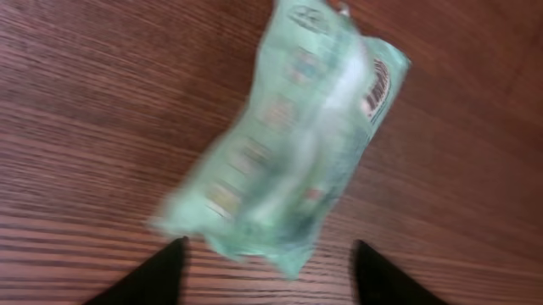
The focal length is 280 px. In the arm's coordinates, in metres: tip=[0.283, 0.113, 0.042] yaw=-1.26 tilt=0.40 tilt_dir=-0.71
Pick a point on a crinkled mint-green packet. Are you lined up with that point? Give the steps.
Crinkled mint-green packet: at (251, 202)
Where the gripper would land: (245, 214)
Gap right in the picture ~ 0.003 m
Gap up in the picture ~ 0.005 m
Picture right, in the arm's axes = (cos(yaw), sin(yaw)) = (cos(-1.26), sin(-1.26)) = (0.306, -0.952)
Picture up, in the arm's axes = (-sin(yaw), cos(yaw)) = (0.952, 0.306)
Move = gap right * picture right + gap up * picture up = 0.003 * (0.306, -0.952) + 0.005 * (0.952, 0.306) = (0.006, -0.001) m
Goal = tip + move = (0.283, 0.113) + (0.006, -0.001) = (0.289, 0.112) m
Length of the move = sqrt(0.006**2 + (-0.001)**2) = 0.006 m
Lined up (within 0.02 m)? 0.006 < 0.02, so yes
